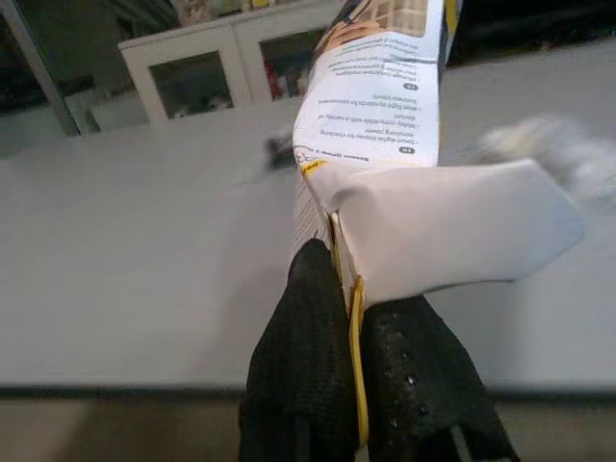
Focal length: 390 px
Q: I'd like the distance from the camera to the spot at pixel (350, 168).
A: 98mm.
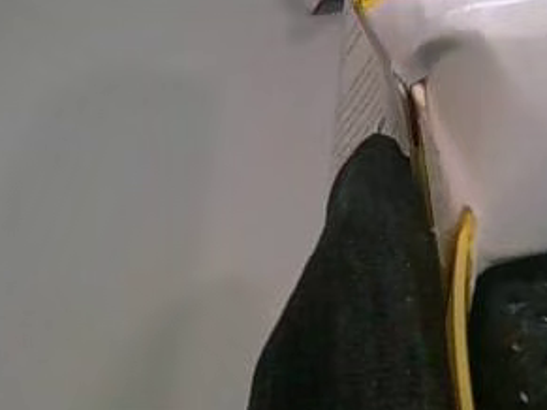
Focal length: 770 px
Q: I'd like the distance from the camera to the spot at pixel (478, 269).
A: 64mm.
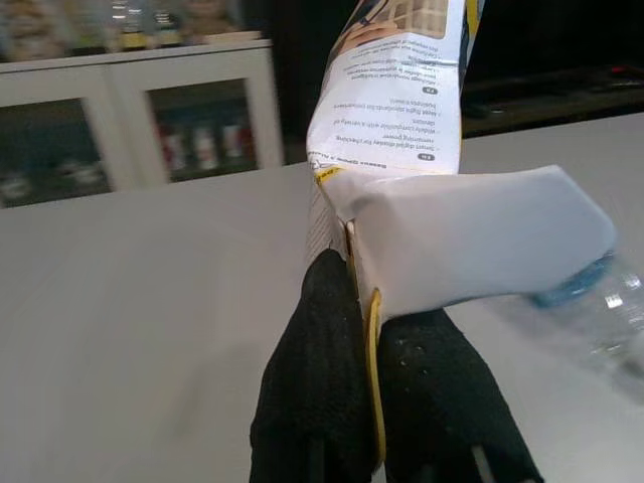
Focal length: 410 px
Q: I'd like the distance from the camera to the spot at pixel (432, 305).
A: 64mm.
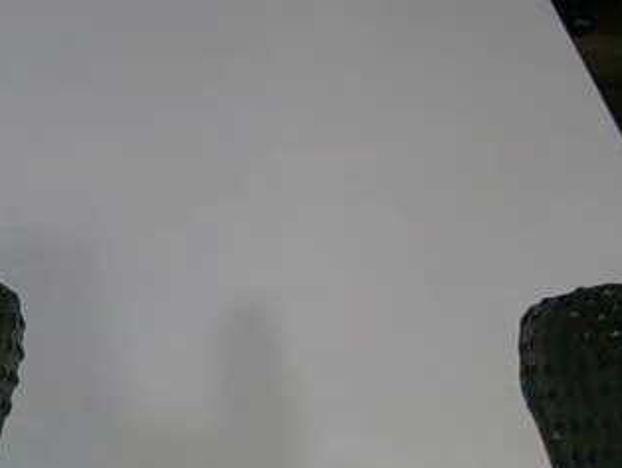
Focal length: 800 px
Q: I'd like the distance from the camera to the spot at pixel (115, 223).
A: 263mm.
